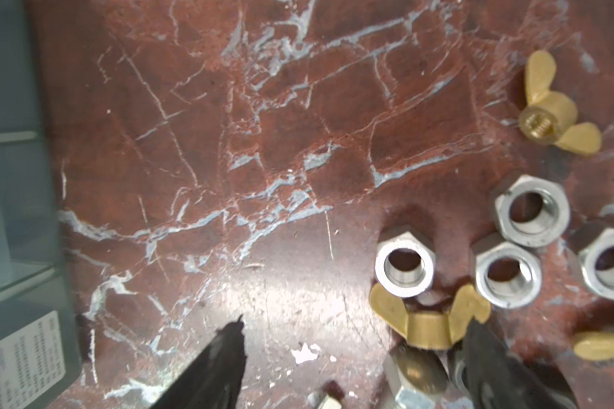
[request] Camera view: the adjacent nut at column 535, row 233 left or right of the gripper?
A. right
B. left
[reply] A
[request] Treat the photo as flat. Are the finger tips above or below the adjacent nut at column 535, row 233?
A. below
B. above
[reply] A
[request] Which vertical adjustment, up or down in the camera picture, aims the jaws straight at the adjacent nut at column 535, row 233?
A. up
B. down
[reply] A
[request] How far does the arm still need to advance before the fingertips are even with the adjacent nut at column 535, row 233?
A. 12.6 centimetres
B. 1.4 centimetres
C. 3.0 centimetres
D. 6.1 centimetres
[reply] C
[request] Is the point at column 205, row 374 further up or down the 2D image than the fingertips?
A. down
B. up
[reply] A
